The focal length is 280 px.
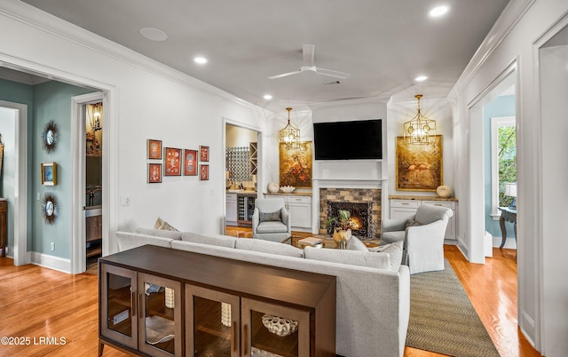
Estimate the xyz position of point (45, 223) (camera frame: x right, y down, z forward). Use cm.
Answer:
(-345, 65, 412)

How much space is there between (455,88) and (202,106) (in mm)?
4257

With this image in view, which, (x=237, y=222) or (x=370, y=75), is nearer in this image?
(x=370, y=75)

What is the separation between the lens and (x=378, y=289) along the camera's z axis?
5.96 feet

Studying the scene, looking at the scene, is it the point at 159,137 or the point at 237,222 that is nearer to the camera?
the point at 159,137

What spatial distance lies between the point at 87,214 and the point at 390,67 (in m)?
4.78

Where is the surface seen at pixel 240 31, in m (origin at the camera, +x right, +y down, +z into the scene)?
(-0.45, -1.53, 2.96)

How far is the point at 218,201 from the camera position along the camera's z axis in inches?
200

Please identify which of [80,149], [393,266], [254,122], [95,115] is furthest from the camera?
[254,122]

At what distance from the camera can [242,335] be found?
1.62 metres

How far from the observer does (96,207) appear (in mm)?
4230

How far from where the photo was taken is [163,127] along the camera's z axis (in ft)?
13.1

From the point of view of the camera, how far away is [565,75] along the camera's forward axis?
2031mm

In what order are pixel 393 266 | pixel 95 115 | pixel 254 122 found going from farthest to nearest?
pixel 254 122, pixel 95 115, pixel 393 266

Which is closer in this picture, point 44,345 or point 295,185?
point 44,345

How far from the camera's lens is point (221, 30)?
294cm

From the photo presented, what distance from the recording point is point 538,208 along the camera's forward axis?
2123mm

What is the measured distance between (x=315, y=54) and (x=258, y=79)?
124 cm

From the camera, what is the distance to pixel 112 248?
334cm

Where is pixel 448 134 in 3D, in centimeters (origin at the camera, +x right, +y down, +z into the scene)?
(322, -86, 558)

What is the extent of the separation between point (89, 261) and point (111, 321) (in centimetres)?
281

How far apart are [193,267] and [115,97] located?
2.46 metres

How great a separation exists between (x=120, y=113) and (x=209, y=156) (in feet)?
5.54
